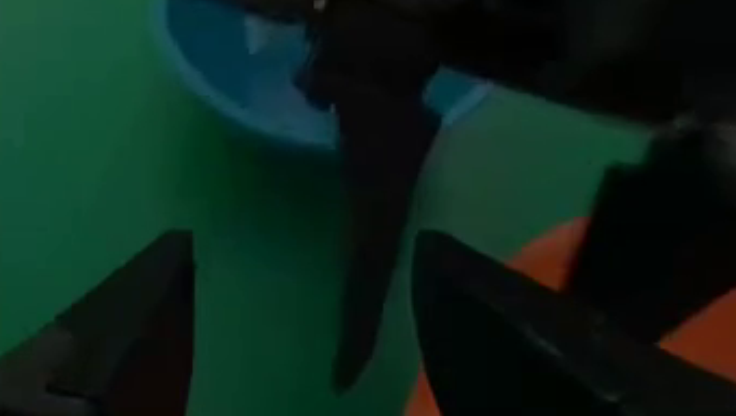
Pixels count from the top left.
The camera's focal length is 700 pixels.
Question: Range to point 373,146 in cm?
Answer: 16.6

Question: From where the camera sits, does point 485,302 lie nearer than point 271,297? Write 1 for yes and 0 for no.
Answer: 1

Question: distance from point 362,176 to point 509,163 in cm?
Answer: 19.7

